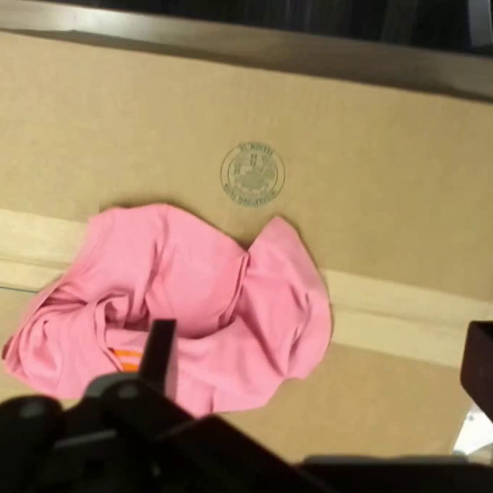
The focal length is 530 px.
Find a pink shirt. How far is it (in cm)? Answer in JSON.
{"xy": [201, 292], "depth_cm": 44.8}
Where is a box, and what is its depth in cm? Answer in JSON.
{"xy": [409, 183], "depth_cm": 41.9}
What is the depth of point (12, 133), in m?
0.42
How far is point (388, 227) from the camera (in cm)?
43.3
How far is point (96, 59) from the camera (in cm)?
39.5
